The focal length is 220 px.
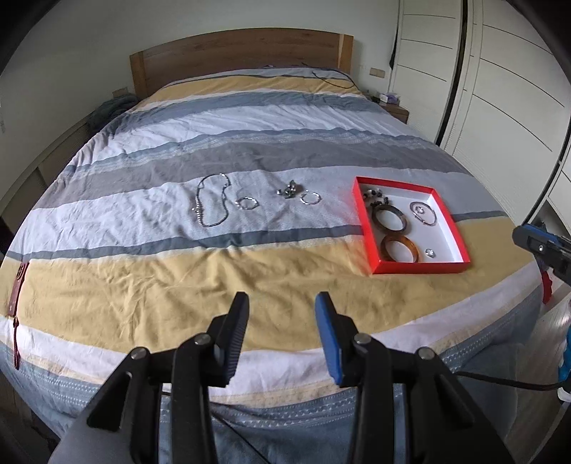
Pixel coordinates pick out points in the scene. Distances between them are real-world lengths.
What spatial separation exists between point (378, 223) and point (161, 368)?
0.393m

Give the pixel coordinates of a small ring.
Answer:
(431, 253)

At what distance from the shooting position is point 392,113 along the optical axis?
1.487 m

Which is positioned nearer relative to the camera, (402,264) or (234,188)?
(402,264)

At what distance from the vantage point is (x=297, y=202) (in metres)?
0.417

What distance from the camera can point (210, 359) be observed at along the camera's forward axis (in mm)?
69

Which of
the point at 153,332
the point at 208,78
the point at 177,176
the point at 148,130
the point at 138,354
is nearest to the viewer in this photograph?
the point at 138,354

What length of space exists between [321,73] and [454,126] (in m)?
1.058

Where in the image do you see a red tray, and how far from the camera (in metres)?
(368, 236), 0.338 metres

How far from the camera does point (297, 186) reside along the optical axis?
450 millimetres

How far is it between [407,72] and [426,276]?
6.738 ft

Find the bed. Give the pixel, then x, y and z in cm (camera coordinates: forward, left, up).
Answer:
[178, 278], at (29.8, 15.5, -5.8)

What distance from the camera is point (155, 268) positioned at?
307 mm

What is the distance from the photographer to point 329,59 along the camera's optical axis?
1348 millimetres

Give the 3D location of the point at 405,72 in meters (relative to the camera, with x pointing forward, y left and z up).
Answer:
(1.310, -1.117, 1.524)

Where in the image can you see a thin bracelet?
[425,214]

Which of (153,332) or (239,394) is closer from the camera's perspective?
(239,394)

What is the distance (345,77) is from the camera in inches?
49.67

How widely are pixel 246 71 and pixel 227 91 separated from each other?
273mm

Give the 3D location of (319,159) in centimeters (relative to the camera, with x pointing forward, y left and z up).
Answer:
(51.5, -9.3, 20.1)

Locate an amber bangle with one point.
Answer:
(400, 250)

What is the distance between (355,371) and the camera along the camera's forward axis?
61 millimetres

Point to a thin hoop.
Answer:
[311,198]
